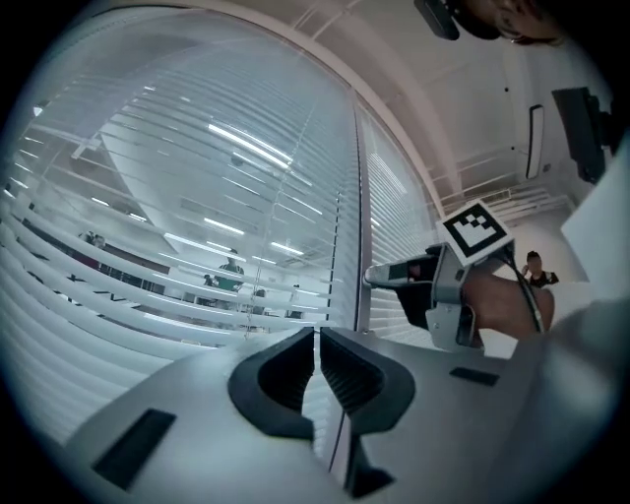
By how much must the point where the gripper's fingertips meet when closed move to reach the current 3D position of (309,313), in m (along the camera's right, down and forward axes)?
(-0.017, 0.039, 0.100)

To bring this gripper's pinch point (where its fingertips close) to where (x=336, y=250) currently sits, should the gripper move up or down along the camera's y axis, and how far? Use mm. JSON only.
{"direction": "up", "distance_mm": 55}

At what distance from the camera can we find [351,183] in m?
0.32

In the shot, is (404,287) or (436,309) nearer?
(436,309)

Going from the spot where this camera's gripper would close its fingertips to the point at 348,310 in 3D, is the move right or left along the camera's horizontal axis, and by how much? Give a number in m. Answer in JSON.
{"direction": "right", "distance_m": 0.047}

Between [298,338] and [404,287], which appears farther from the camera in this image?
[404,287]

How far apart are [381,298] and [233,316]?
289 mm

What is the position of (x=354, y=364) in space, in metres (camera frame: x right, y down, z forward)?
(0.020, 0.057, 0.063)

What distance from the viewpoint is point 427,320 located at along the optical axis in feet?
0.44

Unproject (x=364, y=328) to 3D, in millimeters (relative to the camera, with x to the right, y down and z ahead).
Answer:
(84, 133, 233)

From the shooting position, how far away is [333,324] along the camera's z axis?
0.22 meters

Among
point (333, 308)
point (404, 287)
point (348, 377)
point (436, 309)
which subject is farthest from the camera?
point (333, 308)

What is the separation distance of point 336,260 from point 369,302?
99 mm

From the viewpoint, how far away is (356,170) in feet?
1.11

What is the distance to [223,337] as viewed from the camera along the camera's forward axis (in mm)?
135

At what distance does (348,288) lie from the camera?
246 mm

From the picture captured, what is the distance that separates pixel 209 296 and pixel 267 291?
2.77 inches

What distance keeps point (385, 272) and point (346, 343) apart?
0.469ft

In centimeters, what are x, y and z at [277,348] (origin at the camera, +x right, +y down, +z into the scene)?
(-2.1, 5.2, 6.9)

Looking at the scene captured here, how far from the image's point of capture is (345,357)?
0.232 feet

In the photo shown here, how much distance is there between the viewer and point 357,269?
0.26 m

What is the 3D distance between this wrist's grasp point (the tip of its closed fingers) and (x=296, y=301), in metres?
0.10

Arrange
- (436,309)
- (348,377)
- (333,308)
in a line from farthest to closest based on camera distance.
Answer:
1. (333,308)
2. (436,309)
3. (348,377)

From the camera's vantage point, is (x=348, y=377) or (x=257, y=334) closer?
(x=348, y=377)

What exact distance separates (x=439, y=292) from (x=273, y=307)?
188mm

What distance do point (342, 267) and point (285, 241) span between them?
0.11 meters

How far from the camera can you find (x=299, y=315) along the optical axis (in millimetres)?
204
